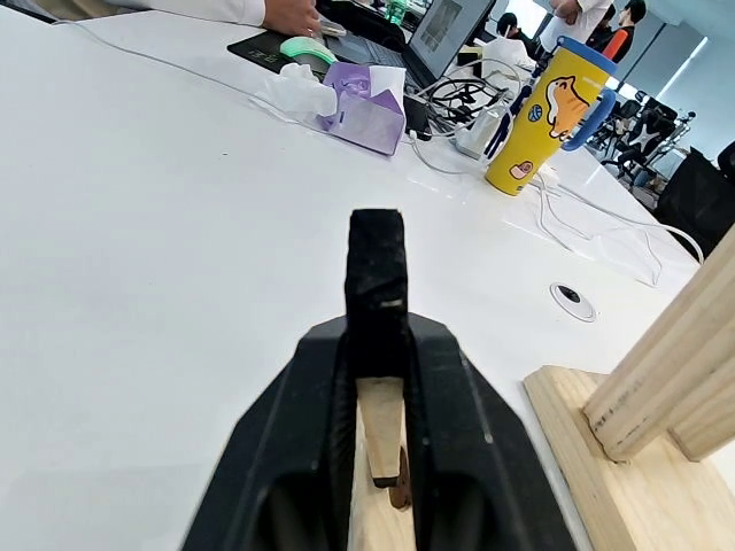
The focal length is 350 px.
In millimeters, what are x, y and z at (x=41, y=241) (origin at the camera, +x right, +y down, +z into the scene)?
(-187, -33, 194)

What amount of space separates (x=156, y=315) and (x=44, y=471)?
0.084 meters

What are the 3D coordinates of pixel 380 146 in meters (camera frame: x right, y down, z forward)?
(0.007, -0.216, 0.485)

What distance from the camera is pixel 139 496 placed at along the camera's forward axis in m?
0.136

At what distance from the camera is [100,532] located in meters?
0.125

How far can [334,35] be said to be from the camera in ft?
2.861

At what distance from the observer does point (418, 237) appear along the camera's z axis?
0.369 m

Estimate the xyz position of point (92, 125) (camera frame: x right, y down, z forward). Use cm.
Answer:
(-23.0, -14.3, 28.2)

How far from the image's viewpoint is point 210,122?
36.3 centimetres

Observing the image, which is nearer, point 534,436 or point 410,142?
point 534,436

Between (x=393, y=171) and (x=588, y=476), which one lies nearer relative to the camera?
(x=588, y=476)

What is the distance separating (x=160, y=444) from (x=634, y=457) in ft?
0.907

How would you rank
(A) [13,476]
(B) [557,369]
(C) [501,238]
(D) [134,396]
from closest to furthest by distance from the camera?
(A) [13,476]
(D) [134,396]
(B) [557,369]
(C) [501,238]

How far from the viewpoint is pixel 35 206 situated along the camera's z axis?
8.21 inches

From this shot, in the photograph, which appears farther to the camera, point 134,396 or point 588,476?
point 588,476

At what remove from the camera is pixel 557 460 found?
0.231 meters

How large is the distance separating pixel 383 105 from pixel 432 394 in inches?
18.66

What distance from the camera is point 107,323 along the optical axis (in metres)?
0.178

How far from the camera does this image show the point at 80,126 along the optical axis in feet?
0.903

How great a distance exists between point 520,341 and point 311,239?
20.4 centimetres

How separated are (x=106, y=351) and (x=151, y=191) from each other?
0.142 metres

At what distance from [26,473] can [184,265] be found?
129mm

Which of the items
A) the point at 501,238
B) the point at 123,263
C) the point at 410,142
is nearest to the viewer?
the point at 123,263
